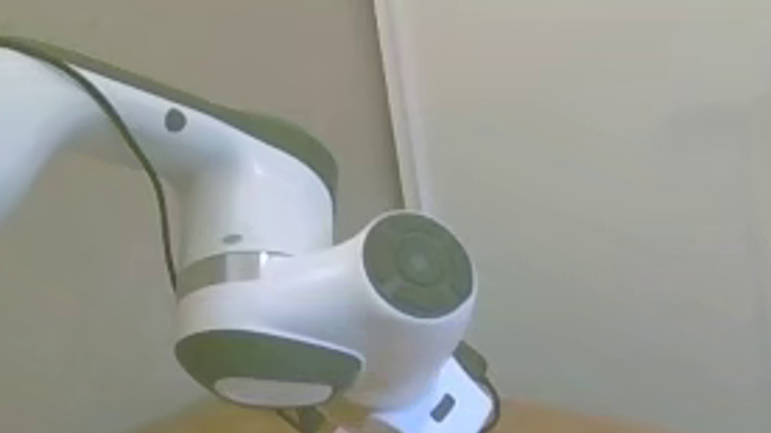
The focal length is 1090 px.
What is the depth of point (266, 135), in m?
0.68
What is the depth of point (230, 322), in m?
0.62
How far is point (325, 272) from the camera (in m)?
0.63
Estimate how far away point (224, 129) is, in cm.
66.2
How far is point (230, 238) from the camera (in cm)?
64.7
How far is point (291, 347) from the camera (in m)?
0.63
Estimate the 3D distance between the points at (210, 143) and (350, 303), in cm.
13.3
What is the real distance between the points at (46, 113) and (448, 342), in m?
0.26
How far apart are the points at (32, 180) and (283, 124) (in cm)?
18.8
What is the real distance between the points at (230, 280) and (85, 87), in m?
0.13
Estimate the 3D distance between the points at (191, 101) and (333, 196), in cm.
11.2
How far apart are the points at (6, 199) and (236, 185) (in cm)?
17.0
